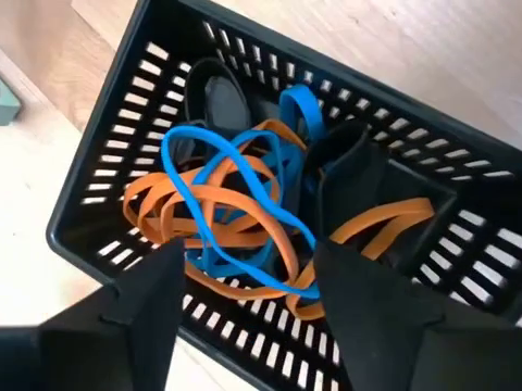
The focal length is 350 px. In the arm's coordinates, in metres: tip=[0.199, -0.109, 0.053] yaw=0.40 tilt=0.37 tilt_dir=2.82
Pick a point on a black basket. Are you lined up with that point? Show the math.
Black basket: at (488, 259)
Where the gripper would land: (264, 240)
Offset right in the image ≈ 0.075 m
Offset up in the image ≈ -0.005 m
Image right, in the arm's axes = (cos(yaw), sin(yaw)) = (cos(0.40), sin(0.40)) = (0.921, 0.389)
Image up, in the arm's axes = (-sin(yaw), cos(yaw)) = (-0.389, 0.921)
Move = offset right × image right + offset up × image up = 0.075 × (0.921, 0.389) + (-0.005) × (-0.389, 0.921) = (0.071, 0.025) m
Goal = tip + move = (0.199, -0.109) + (0.071, 0.025) = (0.270, -0.084) m
Length of the move = √(0.071² + 0.025²) = 0.075 m
Lined up (within 0.02 m)? 0.075 ≥ 0.02, so no
